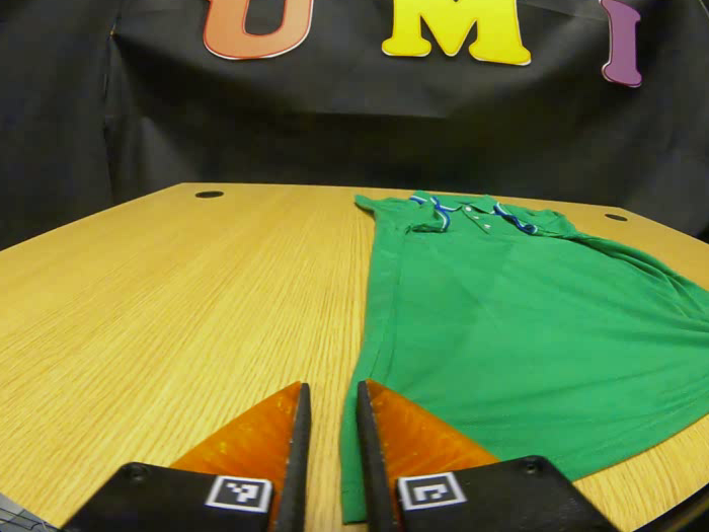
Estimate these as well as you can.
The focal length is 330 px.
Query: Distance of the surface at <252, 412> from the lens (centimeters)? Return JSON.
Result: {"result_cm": 11.0}
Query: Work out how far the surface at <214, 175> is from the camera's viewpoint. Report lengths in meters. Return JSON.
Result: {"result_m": 0.711}
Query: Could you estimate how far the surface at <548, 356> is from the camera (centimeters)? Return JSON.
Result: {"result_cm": 17.4}
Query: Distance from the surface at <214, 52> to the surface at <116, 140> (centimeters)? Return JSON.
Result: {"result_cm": 36.2}
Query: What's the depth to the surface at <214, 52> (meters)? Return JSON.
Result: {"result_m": 0.546}
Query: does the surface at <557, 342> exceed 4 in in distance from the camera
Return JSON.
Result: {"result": true}
